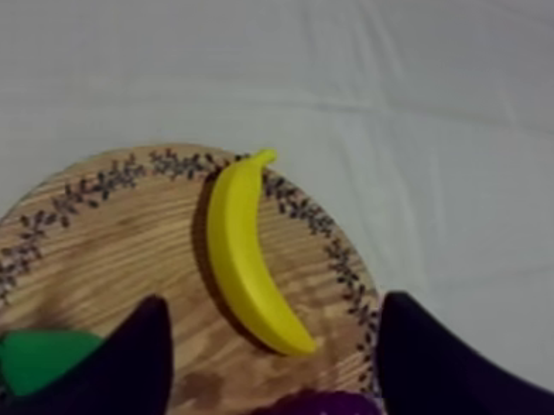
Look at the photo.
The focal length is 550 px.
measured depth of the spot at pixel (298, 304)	17 inches
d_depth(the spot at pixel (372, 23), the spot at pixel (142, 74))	7 inches
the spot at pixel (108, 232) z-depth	14 inches
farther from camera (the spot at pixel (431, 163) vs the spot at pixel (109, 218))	the spot at pixel (431, 163)
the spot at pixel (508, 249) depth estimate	22 inches
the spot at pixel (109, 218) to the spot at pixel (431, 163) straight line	13 inches
